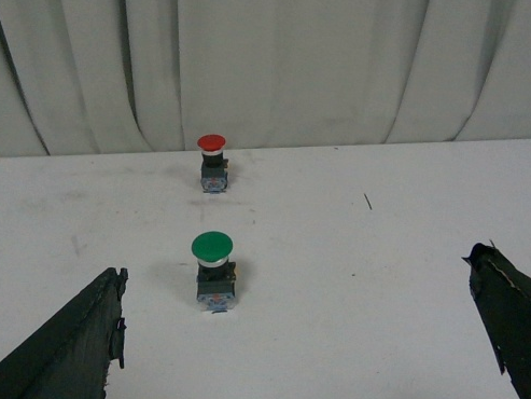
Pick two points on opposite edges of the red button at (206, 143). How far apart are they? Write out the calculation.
Actual size ≈ 3.8 cm
Edges: (197, 143), (225, 143)
Apparent size = 225 − 197 = 28 px
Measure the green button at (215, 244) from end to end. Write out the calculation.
Actual size ≈ 3.6 cm
Edges: (194, 254), (229, 238)
Apparent size = √((229 − 194)² + (254 − 238)²) = 38 px
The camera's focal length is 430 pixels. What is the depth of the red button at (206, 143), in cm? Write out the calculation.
Distance = focal length × actual size / apparent size = 430 × 3.8 / 28 = 58.4 cm
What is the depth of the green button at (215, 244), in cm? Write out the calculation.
Distance = focal length × actual size / apparent size = 430 × 3.6 / 38 = 40.7 cm
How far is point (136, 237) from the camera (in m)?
0.527
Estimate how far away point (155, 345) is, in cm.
39.1
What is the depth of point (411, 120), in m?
0.682
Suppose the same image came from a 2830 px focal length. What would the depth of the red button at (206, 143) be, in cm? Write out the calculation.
Distance = focal length × actual size / apparent size = 2830 × 3.8 / 28 = 384.1 cm
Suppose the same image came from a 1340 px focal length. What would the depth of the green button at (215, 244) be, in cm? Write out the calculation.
Distance = focal length × actual size / apparent size = 1340 × 3.6 / 38 = 126.9 cm
